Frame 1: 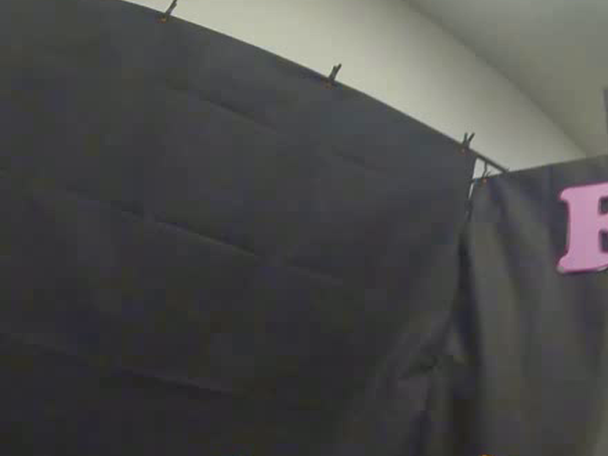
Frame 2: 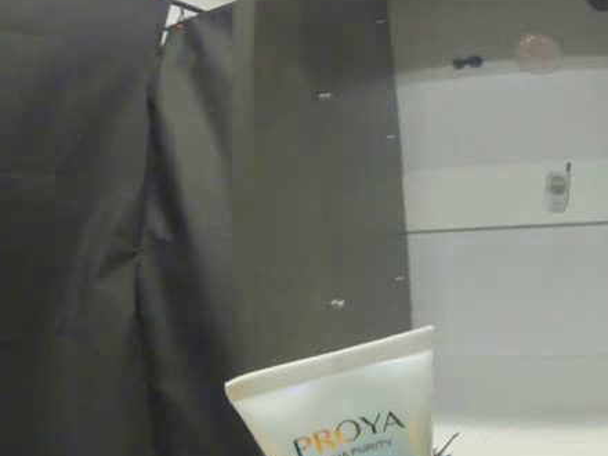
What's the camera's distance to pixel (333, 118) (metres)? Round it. 0.35
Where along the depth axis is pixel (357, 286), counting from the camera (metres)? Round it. 0.36
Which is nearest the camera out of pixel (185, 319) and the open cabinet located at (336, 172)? open cabinet located at (336, 172)
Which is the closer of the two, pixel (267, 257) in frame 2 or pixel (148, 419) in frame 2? pixel (267, 257) in frame 2
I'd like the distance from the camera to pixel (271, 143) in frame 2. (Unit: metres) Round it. 0.26
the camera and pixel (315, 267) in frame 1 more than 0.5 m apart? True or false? true
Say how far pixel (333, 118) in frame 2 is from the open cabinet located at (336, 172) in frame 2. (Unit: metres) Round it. 0.05
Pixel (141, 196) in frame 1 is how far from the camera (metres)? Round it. 1.00
